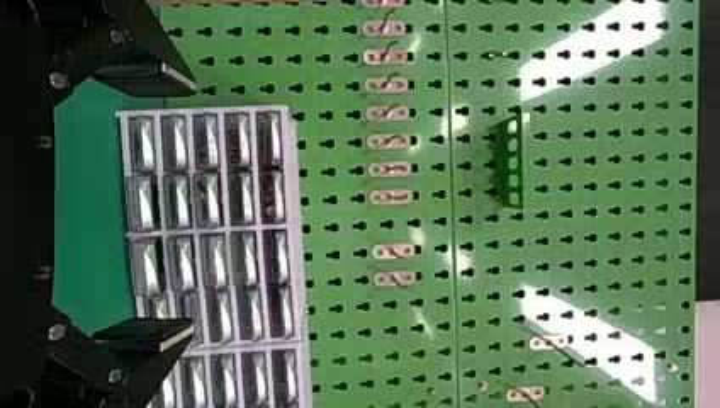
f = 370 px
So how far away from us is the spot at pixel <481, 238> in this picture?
Approximately 74.3cm

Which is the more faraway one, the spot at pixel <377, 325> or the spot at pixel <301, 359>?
The spot at pixel <377, 325>

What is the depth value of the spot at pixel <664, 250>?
Approximately 77.6cm

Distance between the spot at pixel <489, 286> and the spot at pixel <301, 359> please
Approximately 40.9cm

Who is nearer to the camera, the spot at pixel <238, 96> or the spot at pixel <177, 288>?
The spot at pixel <177, 288>

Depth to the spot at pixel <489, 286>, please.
Approximately 75.1cm

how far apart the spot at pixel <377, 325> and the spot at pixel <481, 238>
Approximately 27.3cm

